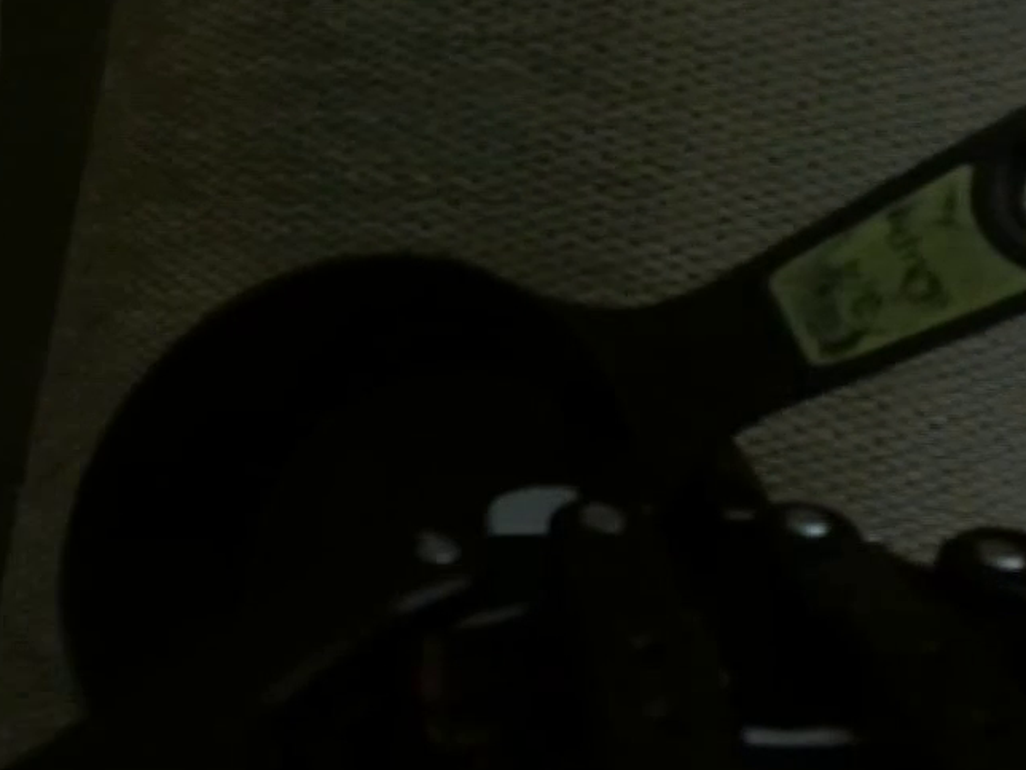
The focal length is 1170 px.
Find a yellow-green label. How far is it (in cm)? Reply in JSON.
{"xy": [910, 270], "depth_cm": 13.7}
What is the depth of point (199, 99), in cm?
23.3
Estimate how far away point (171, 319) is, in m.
0.23
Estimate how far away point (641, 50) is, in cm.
20.8
